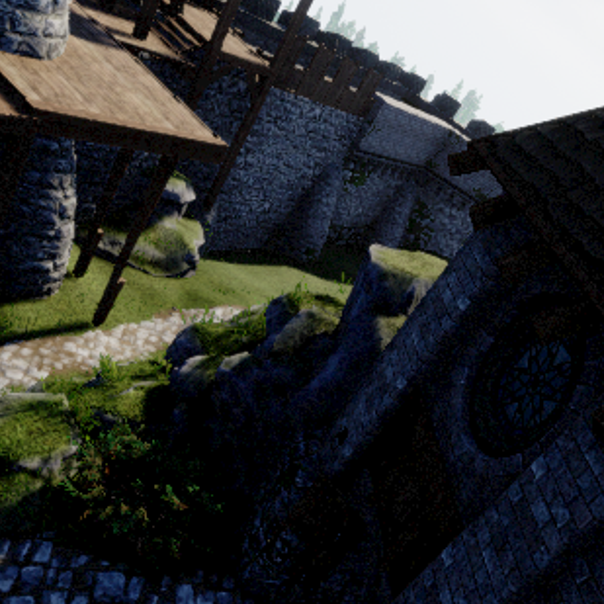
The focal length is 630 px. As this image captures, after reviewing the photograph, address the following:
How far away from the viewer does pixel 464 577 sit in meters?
5.81

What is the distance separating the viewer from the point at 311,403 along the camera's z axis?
11161 millimetres

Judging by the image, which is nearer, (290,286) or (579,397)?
(579,397)

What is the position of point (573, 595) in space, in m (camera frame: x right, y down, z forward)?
(2.31, 2.50, 4.75)

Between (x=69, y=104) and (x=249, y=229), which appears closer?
(x=69, y=104)

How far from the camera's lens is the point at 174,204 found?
24195 millimetres

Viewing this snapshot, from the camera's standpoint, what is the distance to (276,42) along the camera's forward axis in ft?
101

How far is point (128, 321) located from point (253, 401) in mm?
9314

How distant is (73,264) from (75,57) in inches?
245

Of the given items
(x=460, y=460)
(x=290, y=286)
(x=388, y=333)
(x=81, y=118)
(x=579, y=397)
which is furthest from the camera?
(x=290, y=286)

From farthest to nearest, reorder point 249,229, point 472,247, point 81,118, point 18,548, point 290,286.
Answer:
point 249,229, point 290,286, point 81,118, point 18,548, point 472,247

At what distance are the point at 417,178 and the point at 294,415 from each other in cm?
3158

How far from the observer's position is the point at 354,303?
462 inches

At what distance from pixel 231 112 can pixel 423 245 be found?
19801mm

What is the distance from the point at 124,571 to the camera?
952 centimetres

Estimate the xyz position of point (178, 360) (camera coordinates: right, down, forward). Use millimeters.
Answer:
(-2601, 1380, 14185)

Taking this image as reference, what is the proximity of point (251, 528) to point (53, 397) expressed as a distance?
165 inches

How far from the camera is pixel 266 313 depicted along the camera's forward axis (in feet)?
46.3

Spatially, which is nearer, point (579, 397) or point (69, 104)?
point (579, 397)

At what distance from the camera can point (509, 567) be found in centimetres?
531

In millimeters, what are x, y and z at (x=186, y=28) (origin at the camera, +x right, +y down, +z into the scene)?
(-3484, -8606, 22875)

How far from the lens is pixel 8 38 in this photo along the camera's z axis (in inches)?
574

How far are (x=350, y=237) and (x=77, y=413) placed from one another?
98.6 feet
